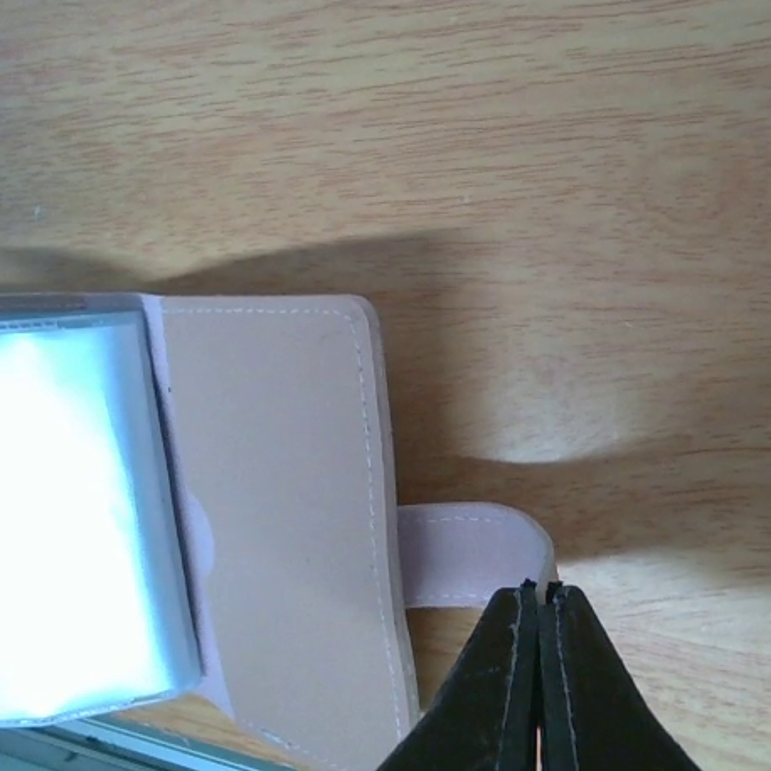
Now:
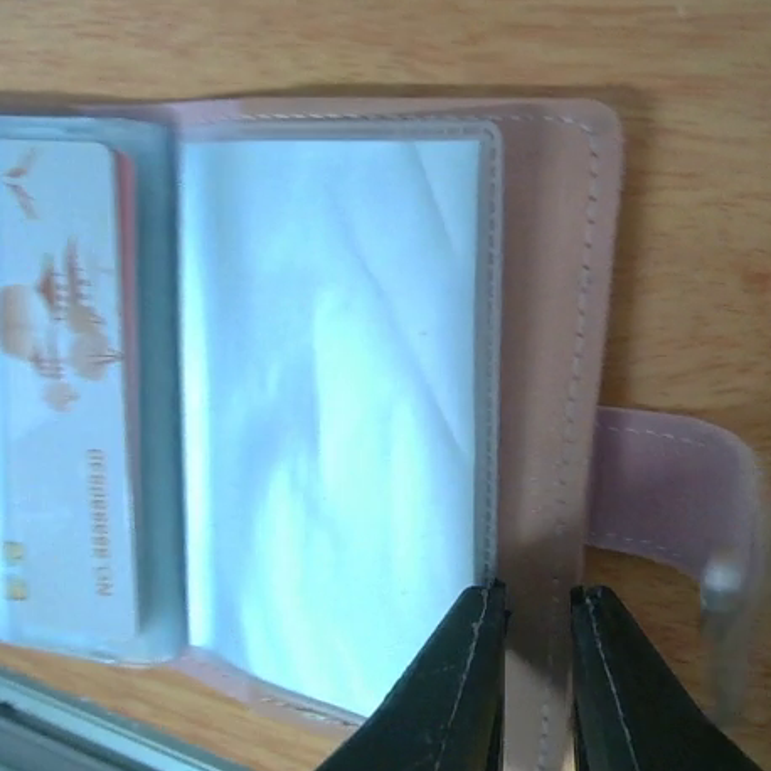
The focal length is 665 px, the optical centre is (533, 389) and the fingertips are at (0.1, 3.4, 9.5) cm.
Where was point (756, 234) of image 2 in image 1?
[540, 344]
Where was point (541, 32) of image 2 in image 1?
[379, 219]
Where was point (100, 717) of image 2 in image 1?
[160, 739]
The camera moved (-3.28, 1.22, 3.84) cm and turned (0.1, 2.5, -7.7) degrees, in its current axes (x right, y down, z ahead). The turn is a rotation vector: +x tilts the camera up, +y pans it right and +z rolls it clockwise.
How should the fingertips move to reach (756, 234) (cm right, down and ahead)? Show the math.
In image 1: (540, 344)
Lens distortion: small
Corrected for the turn = (540, 344) rotated by (-0.1, -2.5, 7.7) degrees = (517, 345)
Disparity in x = 517 - 756 = -239 px
Pixels from centre = 517 - 533 = -16 px
Depth = (focal length · move right - pixels from centre · move ahead) / disparity = (665 · (-3.28) - (-16) · 3.84) / (-239) = (-2181.2 - (-61.44)) / (-239) = -2119.76 / (-239) = 8.9 cm
Right of the camera = (x - centre x) · depth / focal length = (756 - 533) · 8.9 / 665 = 3.0 cm
Down from the camera = (y - centre y) · depth / focal length = (234 - 389) · 8.9 / 665 = -2.1 cm
From the fingertips = (right, down, depth) - fingertips = (3.0, -2.1, 8.9) - (0.1, 3.4, 9.5) = (2.9, -5.5, -0.6) cm
Is that point where the fingertips would close? no
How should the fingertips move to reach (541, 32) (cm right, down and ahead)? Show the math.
In image 1: (379, 219)
Lens distortion: small
Corrected for the turn = (379, 219) rotated by (-0.1, -2.5, 7.7) degrees = (373, 197)
Disparity in x = 373 - 541 = -168 px
Pixels from centre = 373 - 533 = -160 px
Depth = (focal length · move right - pixels from centre · move ahead) / disparity = (665 · (-3.28) - (-160) · 3.84) / (-168) = (-2181.2 - (-614.4)) / (-168) = -1566.8 / (-168) = 9.3 cm
Right of the camera = (x - centre x) · depth / focal length = (541 - 533) · 9.3 / 665 = 0.1 cm
Down from the camera = (y - centre y) · depth / focal length = (32 - 389) · 9.3 / 665 = -5.0 cm
From the fingertips = (right, down, depth) - fingertips = (0.1, -5.0, 9.3) - (0.1, 3.4, 9.5) = (0.0, -8.4, -0.2) cm
Is that point where the fingertips would close? no
